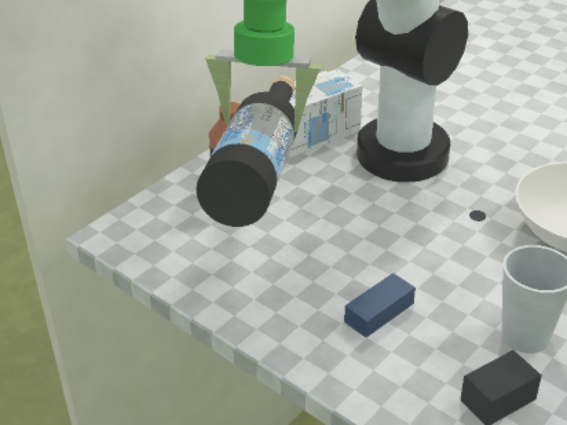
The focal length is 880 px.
What is the depth separation between the bottle at (x=249, y=157) and the block at (x=379, y=304), the farther of the two? Give it in centimeters. Answer: 13.3 cm
Is the cup at (x=529, y=306) nearer to the camera than the spot at pixel (x=98, y=107), or the other way round? Answer: The cup at (x=529, y=306)
Tell me how far into the scene the box at (x=500, y=388) sits, measured from the camera. Give it in centimeters. Answer: 89.4 cm
How far is the spot at pixel (x=187, y=0) from where the picture was taken? Give it in centimeters. Answer: 124.6 cm
